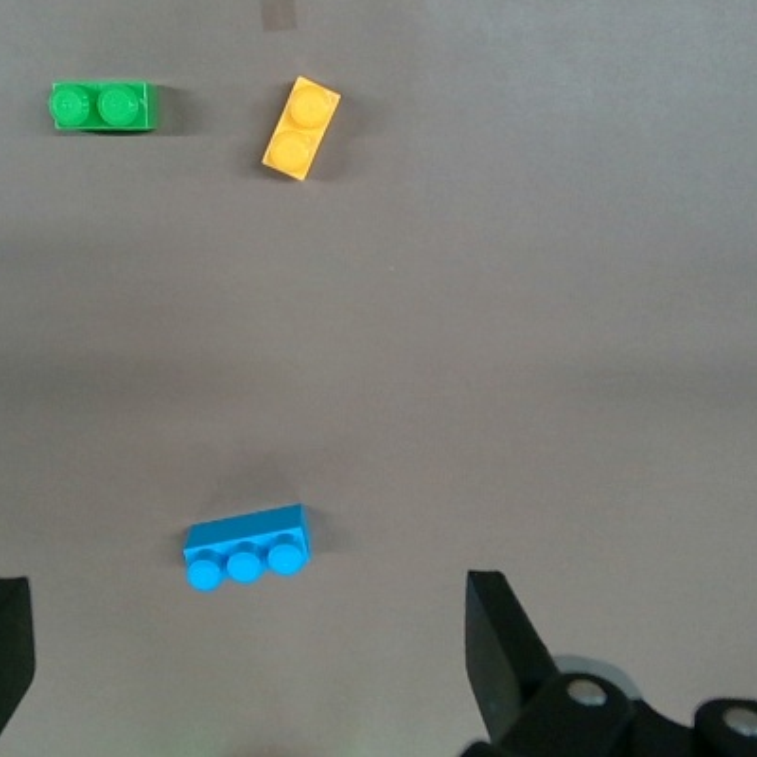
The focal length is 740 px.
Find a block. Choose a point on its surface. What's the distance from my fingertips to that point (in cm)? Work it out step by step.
Where the fingertips would meet: at (253, 588), depth ≈ 16.4 cm
Block: at (245, 547), depth ≈ 56.1 cm
Ahead = object depth - fingertip depth = 56.1 - 16.4 = 39.7 cm
Right of the fingertips ≈ -3.1 cm
Down from the fingertips ≈ 11.9 cm
Distance = sqrt(ahead^2 + right^2 + down^2) = sqrt(39.7^2 + (-3.1)^2 + 11.9^2) = 41.6 cm
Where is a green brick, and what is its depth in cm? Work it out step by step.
Location: (80, 105)
Edge pixels: (50, 106), (156, 106)
Span in the image = 156 - 50 = 106 px
True span ≈ 6.8 cm
Distance = focal length * true span / span in the image = 740 * 6.8 / 106 = 47.5 cm
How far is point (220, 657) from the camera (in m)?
0.64
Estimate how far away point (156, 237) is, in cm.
54.7
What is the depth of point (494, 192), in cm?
53.6
